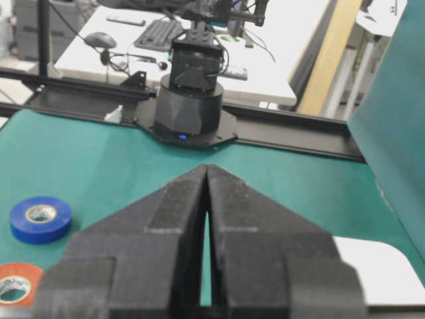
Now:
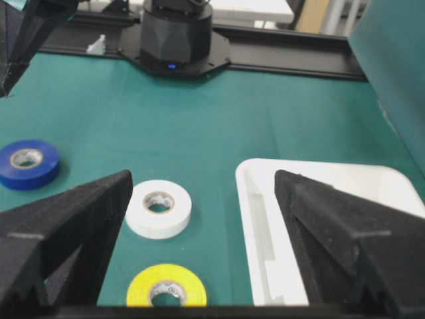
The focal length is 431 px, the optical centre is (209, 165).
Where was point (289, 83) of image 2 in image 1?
[291, 159]
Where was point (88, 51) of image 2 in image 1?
[106, 119]
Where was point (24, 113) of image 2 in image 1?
[41, 172]
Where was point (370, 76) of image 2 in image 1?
[368, 158]
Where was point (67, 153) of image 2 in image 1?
[79, 212]
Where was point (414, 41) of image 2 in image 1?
[409, 128]
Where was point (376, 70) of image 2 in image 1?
[373, 153]
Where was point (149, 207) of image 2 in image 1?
hidden
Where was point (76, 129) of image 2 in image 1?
[88, 190]
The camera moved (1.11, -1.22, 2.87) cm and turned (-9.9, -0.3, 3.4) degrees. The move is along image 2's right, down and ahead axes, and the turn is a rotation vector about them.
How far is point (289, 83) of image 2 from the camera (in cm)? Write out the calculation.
Match in image 1: (291, 159)
Lens distortion: small
With the camera's turn undone = (291, 159) rotated by (9.9, 0.3, -3.4) degrees = (292, 79)
Disparity in y = 79 − 83 = -4 px, too small to triangulate
Depth by eye ≈ 76.3 cm
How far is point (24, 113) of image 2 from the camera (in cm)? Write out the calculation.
Match in image 1: (41, 172)
Lens distortion: small
With the camera's turn undone = (41, 172) rotated by (9.9, 0.3, -3.4) degrees = (40, 107)
Disparity in x = 40 − 24 = 16 px
Pixels from centre = 40 − 209 = -169 px
Depth = (focal length × move right − pixels from centre × move ahead) ÷ disparity = (431 × 1.11 − (-169) × 2.87) ÷ 16 = (478.41 − (-485.03)) ÷ 16 = 963.44 ÷ 16 = 60.2 cm
